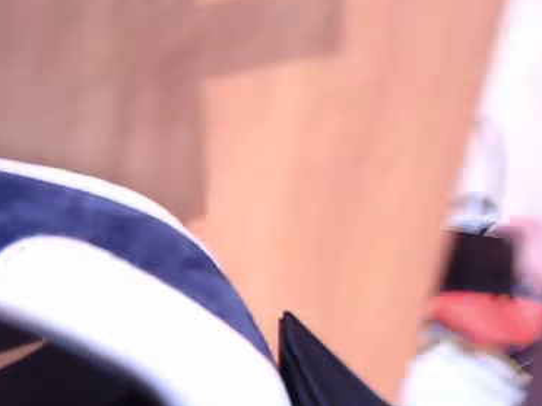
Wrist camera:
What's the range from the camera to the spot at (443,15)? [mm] 187 millimeters
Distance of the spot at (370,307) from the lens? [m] 0.201 meters
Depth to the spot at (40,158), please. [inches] 6.2 inches
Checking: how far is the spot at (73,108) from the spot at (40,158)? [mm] 14 millimeters
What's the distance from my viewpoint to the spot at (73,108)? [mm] 157 millimeters
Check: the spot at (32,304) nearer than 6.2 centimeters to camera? No
